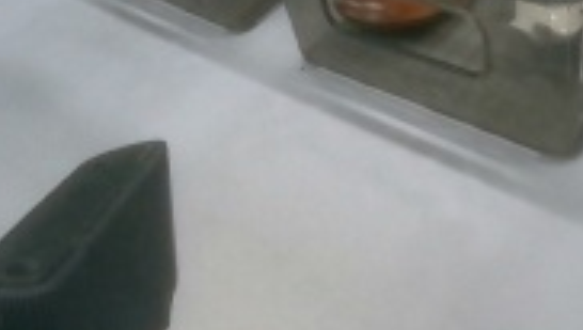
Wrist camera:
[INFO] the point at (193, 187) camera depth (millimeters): 310
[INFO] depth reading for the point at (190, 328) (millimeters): 260
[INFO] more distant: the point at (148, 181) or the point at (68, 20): point at (68, 20)
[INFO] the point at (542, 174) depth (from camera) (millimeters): 263
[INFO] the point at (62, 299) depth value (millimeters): 63
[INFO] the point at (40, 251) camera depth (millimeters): 67
